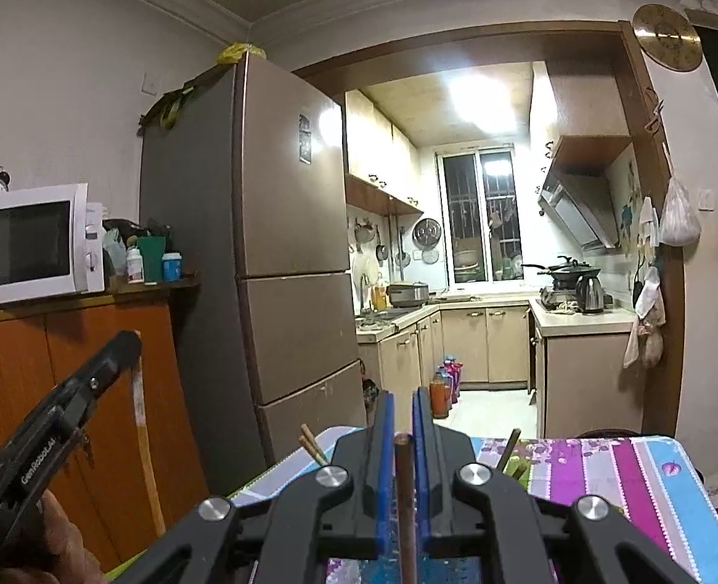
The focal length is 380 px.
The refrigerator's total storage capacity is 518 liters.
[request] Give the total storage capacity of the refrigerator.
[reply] 518 liters
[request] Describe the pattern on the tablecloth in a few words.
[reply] Colorful stripes with floral designs
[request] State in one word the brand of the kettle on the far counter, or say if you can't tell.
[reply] Unknown
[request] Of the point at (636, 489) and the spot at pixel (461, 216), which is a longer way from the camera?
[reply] spot at pixel (461, 216)
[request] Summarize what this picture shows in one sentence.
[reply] A gripper is held over a table with a colorful cloth, facing a tall refrigerator and a lit kitchen with cabinets, counters and a window.
